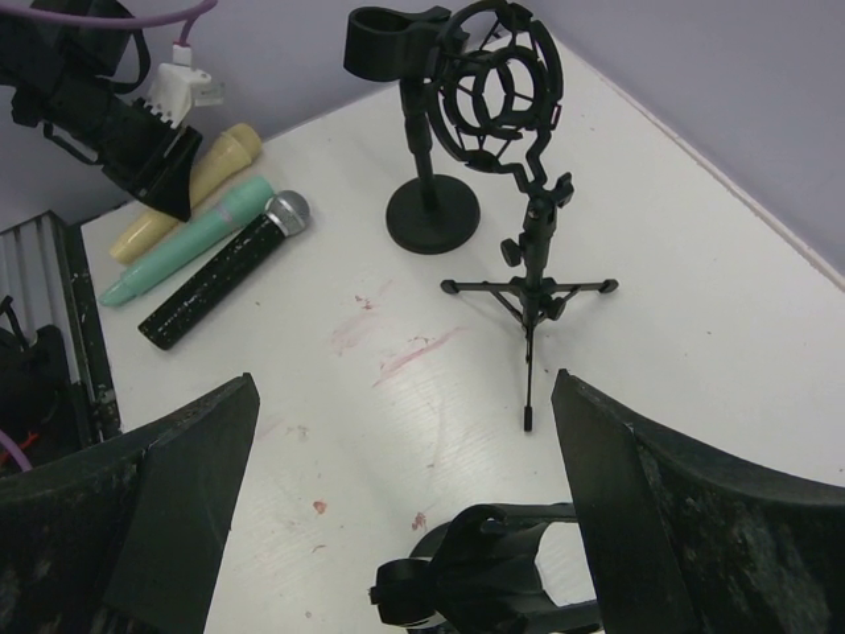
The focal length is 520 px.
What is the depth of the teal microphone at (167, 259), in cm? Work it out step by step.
Actual size ≈ 23.4 cm
Endpoints: (107, 305), (269, 184)
Apparent size = √((269 - 107)² + (305 - 184)²) = 202 px
Distance from the camera = focal length × actual size / apparent size = 520 × 23.4 / 202 = 60.2 cm
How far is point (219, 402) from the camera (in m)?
0.122
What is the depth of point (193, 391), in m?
0.543
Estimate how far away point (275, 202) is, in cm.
59.1
